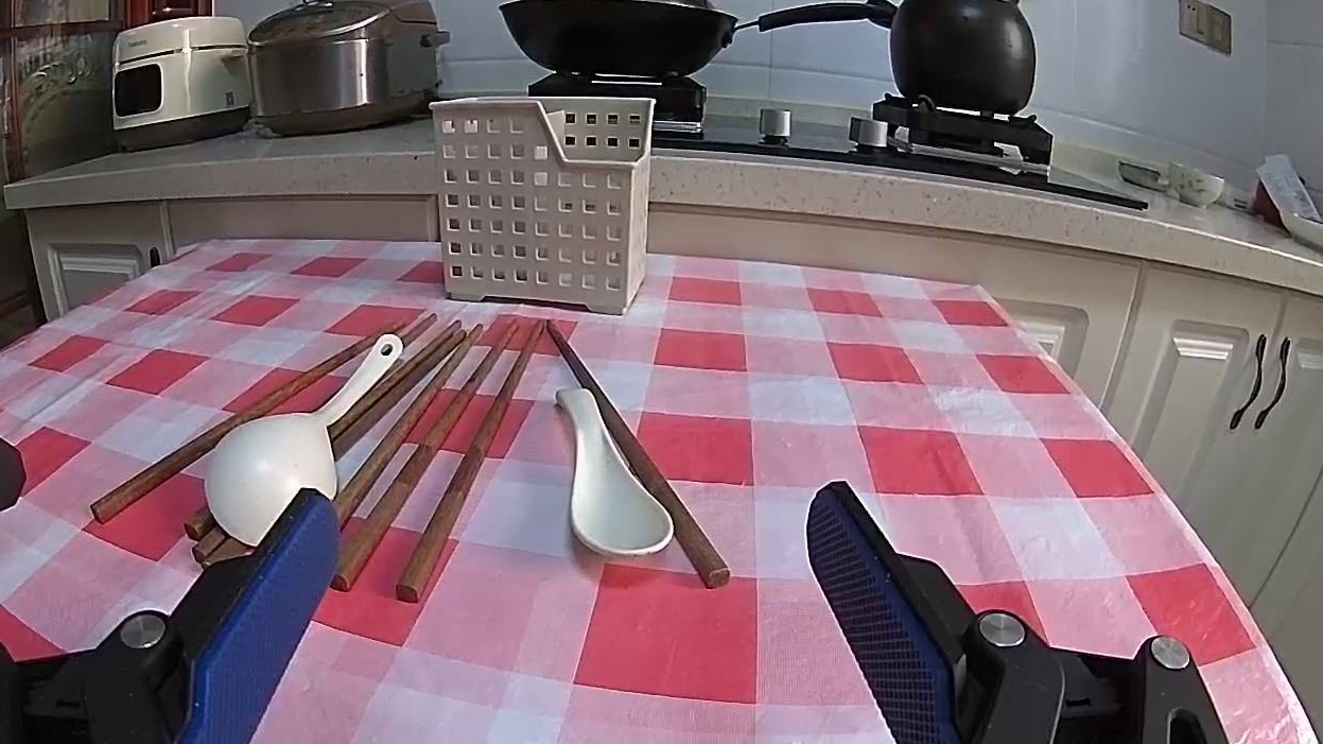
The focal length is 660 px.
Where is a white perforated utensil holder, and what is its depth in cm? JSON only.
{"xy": [544, 179], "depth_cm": 44.3}
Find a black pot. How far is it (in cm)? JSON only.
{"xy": [962, 46], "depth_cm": 65.4}
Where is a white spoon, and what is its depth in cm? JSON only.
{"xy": [273, 457], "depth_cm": 24.0}
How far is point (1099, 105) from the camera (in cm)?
91.0
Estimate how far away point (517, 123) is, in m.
0.431
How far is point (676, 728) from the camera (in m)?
0.163
